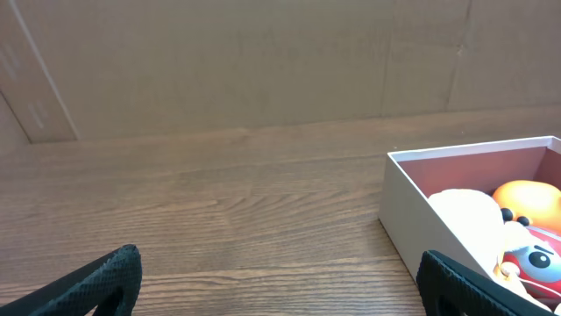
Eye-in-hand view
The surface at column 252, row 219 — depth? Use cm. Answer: 36.7 centimetres
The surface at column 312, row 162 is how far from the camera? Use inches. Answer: 18.8 inches
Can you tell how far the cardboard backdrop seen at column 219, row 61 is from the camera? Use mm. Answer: 548 millimetres
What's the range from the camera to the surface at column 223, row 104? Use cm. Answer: 59.0 centimetres
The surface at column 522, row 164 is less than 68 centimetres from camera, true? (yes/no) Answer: yes
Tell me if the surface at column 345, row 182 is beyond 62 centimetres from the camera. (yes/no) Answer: no
